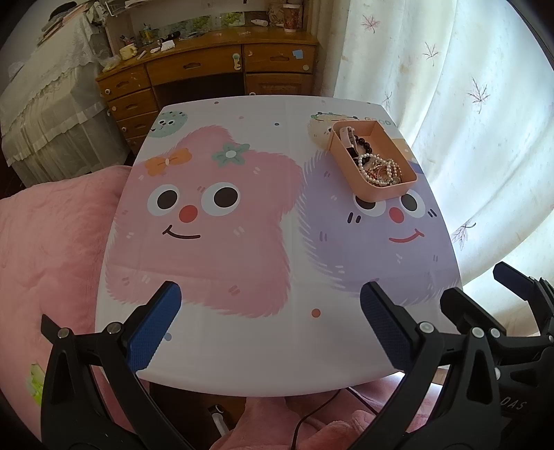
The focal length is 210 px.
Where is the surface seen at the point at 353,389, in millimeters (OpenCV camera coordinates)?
(117, 246, 210)

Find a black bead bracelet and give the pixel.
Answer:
(364, 144)

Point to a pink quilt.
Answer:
(45,249)

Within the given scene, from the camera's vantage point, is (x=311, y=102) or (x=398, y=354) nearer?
(x=398, y=354)

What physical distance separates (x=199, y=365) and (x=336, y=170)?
1.331 ft

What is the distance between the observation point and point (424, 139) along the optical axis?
14.50 inches

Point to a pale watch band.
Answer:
(346, 137)

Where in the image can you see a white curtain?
(467, 104)

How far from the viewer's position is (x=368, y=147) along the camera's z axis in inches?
16.12

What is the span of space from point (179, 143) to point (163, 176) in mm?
99

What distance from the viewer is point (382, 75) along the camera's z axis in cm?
51.3

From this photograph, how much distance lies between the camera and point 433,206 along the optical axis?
0.358 metres

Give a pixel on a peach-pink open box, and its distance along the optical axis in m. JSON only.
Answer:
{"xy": [377, 192], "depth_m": 0.328}

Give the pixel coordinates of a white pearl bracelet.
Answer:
(369, 166)

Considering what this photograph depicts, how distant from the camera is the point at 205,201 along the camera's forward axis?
355 mm

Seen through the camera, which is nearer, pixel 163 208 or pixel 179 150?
pixel 163 208

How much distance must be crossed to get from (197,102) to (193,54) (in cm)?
50.6

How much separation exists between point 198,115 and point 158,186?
0.774 feet

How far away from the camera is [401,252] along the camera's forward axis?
1.020 feet

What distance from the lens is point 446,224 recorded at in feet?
1.157

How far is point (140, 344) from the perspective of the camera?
5.8 centimetres

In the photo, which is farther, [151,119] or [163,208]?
[151,119]

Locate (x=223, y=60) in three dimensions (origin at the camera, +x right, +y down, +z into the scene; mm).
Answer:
(-223, -734, 784)
